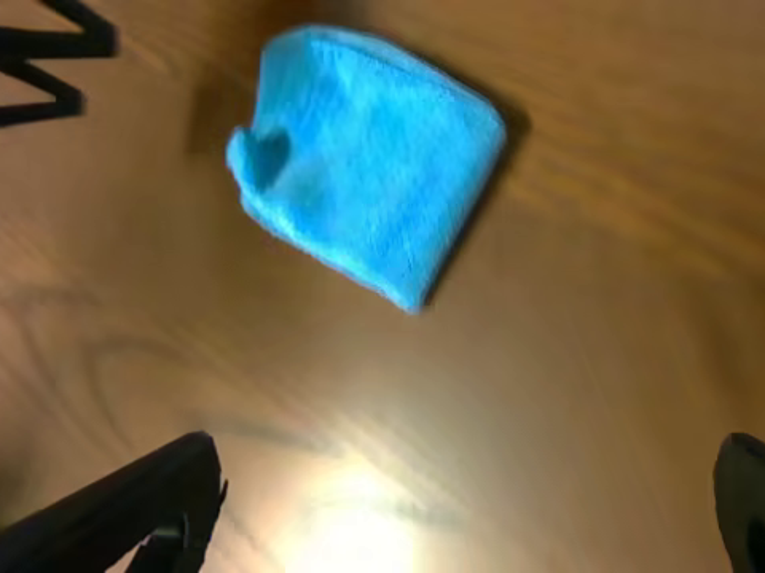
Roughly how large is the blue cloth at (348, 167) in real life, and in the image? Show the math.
Physical size ≈ 13.2 cm
Endpoints: (306, 250), (406, 53)
Apparent size = sqrt((406 - 306)^2 + (250 - 53)^2) = 221 px
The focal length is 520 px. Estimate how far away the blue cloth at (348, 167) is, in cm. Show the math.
Depth = focal length * physical size / apparent size = 520 * 13.2 / 221 = 31.1 cm
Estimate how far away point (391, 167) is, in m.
0.307
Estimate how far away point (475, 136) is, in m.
0.286
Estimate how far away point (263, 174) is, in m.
0.322
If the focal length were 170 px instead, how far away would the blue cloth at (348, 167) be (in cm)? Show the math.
Depth = focal length * physical size / apparent size = 170 * 13.2 / 221 = 10.2 cm
